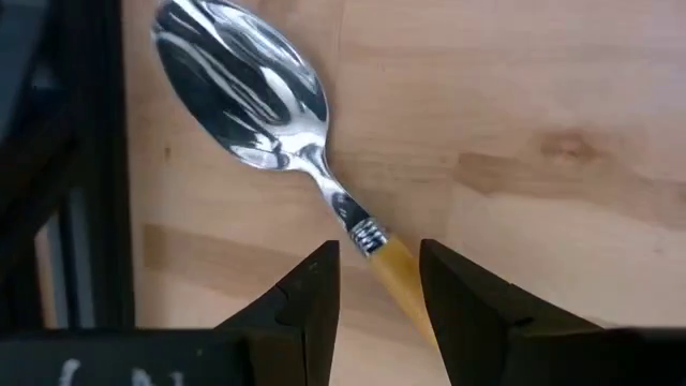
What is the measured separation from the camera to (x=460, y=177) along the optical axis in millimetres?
123

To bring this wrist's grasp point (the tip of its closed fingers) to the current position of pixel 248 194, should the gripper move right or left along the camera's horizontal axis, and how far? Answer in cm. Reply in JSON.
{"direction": "left", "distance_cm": 5.0}

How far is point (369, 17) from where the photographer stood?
11.5 centimetres

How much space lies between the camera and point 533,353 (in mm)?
52

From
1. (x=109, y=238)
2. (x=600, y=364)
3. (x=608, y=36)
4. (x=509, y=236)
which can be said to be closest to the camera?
(x=600, y=364)

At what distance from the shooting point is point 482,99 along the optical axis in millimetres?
114

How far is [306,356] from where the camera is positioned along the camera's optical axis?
6.4 centimetres

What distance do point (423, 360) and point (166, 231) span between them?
5.15 inches

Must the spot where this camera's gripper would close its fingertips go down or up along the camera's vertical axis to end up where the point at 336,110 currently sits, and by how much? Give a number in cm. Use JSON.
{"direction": "up", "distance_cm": 4.9}

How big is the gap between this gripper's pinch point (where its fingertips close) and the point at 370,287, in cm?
3.7

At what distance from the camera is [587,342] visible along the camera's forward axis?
1.65 inches

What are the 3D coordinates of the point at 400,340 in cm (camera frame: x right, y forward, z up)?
(2.3, 14.7, -6.1)

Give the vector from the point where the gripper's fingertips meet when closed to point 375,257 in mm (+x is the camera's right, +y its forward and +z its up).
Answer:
(0, 11, -2)

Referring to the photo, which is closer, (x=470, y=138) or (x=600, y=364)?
(x=600, y=364)

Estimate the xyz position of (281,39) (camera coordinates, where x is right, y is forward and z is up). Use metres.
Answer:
(-0.022, 0.117, 0.053)

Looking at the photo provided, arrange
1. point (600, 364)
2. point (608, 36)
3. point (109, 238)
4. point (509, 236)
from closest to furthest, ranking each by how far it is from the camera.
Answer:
point (600, 364) < point (608, 36) < point (509, 236) < point (109, 238)

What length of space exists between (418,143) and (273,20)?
6.6 centimetres

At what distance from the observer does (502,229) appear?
0.409 feet

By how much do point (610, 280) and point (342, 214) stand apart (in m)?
0.10

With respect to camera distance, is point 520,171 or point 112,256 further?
point 112,256

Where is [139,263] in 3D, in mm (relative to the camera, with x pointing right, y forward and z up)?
(-104, 173, -34)

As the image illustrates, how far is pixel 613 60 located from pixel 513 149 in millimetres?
37

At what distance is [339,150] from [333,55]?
0.108 ft

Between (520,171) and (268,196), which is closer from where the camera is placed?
(520,171)

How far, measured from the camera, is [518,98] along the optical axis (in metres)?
0.11

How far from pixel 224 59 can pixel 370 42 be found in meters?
0.05

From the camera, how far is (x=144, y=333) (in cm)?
3.5
